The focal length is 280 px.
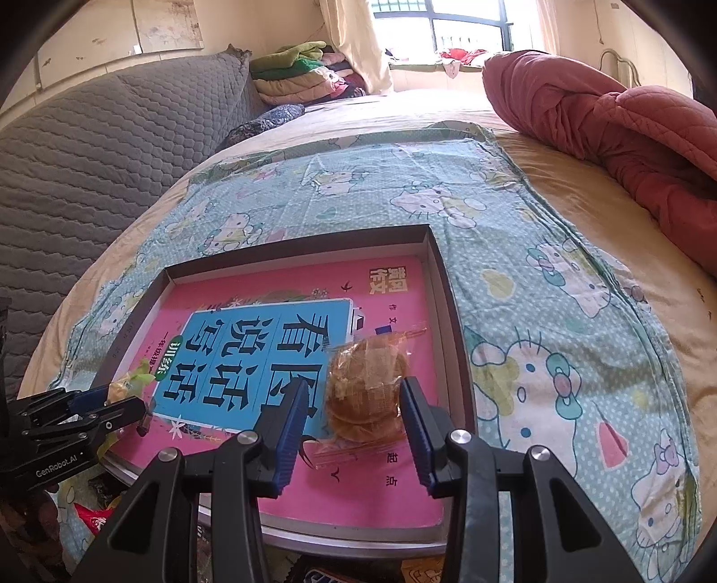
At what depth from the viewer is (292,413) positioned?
0.298 ft

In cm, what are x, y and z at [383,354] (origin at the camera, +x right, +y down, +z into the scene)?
(1.4, 2.1, 14.0)

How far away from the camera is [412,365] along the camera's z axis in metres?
0.17

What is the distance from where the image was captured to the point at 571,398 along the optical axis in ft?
0.44

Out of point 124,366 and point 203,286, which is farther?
point 203,286

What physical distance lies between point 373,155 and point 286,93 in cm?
143.6

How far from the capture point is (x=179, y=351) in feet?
0.70

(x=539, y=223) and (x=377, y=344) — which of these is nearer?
(x=377, y=344)

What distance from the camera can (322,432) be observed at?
5.81 inches

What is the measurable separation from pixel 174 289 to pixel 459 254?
31.9cm

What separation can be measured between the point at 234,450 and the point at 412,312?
157 millimetres

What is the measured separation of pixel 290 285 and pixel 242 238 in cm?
14.8

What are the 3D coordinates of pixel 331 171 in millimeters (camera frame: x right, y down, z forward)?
(-41, -243, 423)

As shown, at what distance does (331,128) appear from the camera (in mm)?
682

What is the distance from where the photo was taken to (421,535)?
0.10m

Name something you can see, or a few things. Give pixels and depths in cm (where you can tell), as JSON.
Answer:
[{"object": "pink book", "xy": [313, 493], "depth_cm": 12.3}, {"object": "bright barred window", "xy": [448, 27]}, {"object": "teal cartoon-cat printed cloth", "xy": [515, 250], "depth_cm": 23.1}, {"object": "rumpled red quilt", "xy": [618, 130]}, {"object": "wide bed", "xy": [403, 112], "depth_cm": 71.7}, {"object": "brown cakes", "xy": [365, 385], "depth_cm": 13.1}]

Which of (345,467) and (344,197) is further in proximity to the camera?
(344,197)

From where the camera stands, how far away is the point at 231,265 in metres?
0.27
